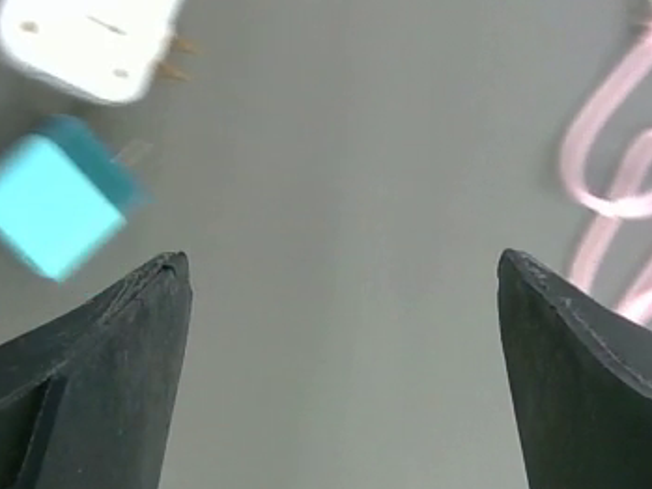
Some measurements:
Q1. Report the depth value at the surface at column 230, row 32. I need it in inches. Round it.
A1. 13 in.

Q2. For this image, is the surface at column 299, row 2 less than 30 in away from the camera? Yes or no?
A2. Yes.

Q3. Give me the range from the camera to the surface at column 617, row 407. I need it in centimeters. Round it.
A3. 9 cm.

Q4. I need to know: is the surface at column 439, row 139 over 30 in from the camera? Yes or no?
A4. No.

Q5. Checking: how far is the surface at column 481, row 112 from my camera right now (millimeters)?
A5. 413 mm.

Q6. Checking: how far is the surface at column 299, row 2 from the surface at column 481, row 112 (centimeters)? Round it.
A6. 13 cm.

